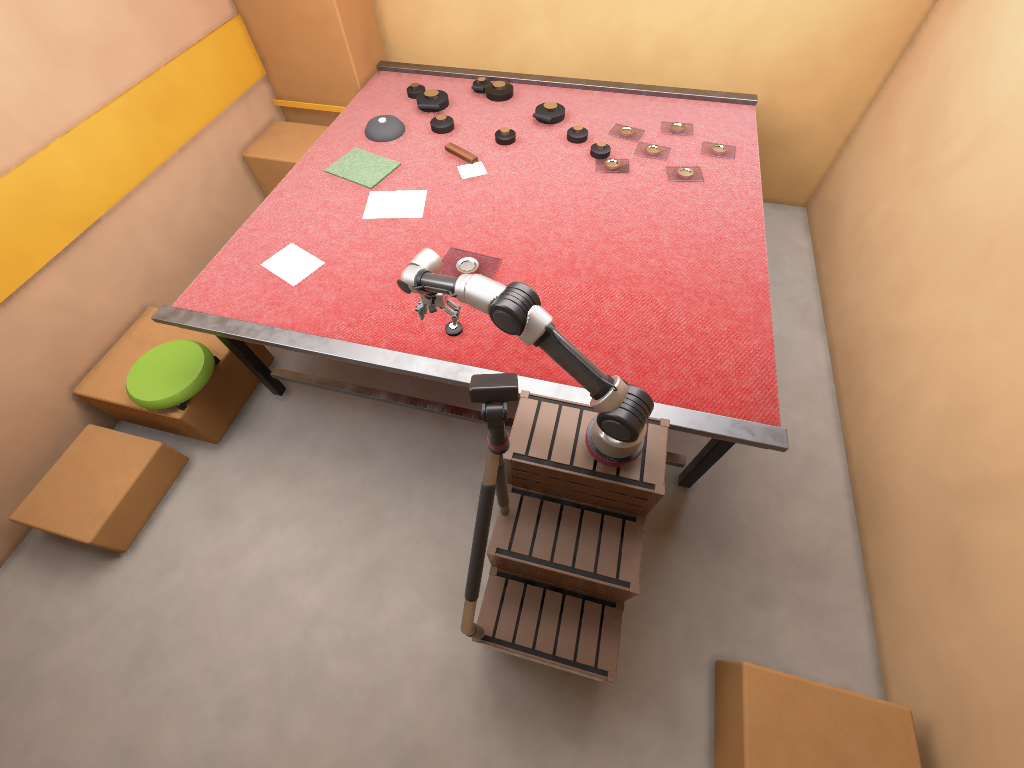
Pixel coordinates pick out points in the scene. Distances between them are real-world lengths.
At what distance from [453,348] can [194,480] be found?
165.4cm

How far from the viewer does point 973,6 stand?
196.4cm

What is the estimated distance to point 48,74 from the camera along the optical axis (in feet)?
6.086

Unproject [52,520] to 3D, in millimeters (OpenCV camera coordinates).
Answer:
(-2062, 613, 1924)

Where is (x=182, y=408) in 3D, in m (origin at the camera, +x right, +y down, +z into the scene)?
(-1.601, 0.119, 2.083)

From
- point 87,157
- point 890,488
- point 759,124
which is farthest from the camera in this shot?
point 759,124

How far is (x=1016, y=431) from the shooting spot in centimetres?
139.8

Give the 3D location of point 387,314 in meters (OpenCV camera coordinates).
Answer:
(-0.523, -0.292, 1.802)

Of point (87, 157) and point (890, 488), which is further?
point (87, 157)

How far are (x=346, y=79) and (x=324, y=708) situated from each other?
349.3 cm

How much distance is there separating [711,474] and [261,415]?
8.092ft

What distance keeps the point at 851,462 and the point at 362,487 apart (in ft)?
8.153

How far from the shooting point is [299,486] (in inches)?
86.86

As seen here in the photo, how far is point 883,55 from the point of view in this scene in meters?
2.447

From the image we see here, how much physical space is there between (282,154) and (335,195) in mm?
995

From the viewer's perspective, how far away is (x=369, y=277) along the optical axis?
75.59 inches

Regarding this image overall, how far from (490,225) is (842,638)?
2.386 metres

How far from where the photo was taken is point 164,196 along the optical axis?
2433mm

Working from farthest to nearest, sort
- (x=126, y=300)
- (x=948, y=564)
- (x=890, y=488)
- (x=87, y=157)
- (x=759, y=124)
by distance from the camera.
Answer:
(x=759, y=124) > (x=126, y=300) > (x=87, y=157) > (x=890, y=488) > (x=948, y=564)

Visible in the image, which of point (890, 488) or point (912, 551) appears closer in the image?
point (912, 551)

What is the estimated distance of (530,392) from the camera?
1.550 metres

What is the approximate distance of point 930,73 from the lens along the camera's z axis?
2.164 m

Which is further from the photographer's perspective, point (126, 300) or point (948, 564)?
point (126, 300)
